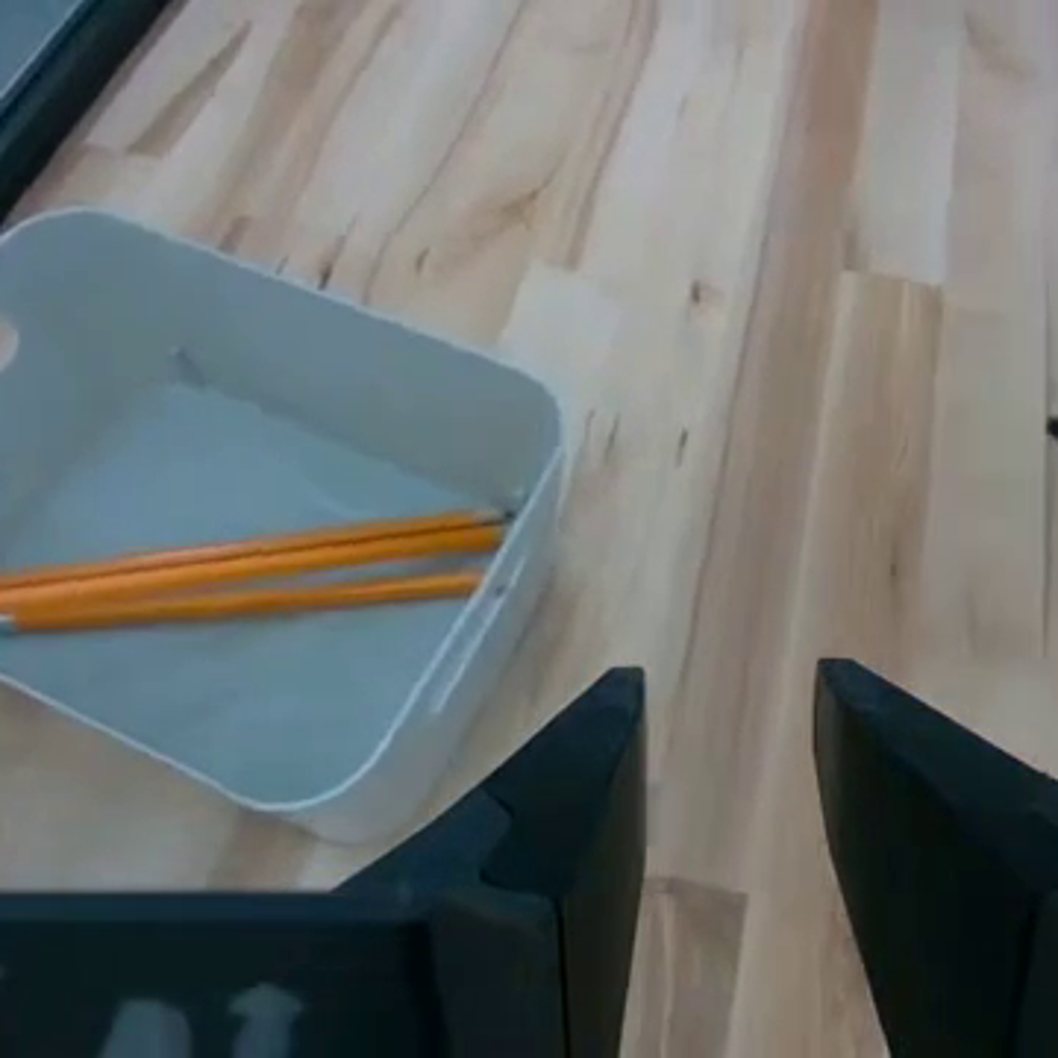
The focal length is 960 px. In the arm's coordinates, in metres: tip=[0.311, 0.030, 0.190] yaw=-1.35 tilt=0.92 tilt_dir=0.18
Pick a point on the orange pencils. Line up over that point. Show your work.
Orange pencils: at (233, 565)
Going straight down, the gripper lands at: (647, 968)
Offset right in the picture ≈ -0.130 m
Offset up in the picture ≈ 0.107 m
Picture right, in the arm's axes = (cos(yaw), sin(yaw)) = (cos(-1.35), sin(-1.35)) = (0.219, -0.976)
Picture up, in the arm's axes = (-sin(yaw), cos(yaw)) = (0.976, 0.219)
Move = offset right · picture right + offset up · picture up = -0.130 · (0.219, -0.976) + 0.107 · (0.976, 0.219) = (0.076, 0.150) m
New position = tip + move = (0.311, 0.030) + (0.076, 0.150) = (0.387, 0.180) m
Length of the move = √(0.076² + 0.150²) = 0.168 m
Lined up already (within 0.02 m)? 0.168 ≥ 0.02, so no
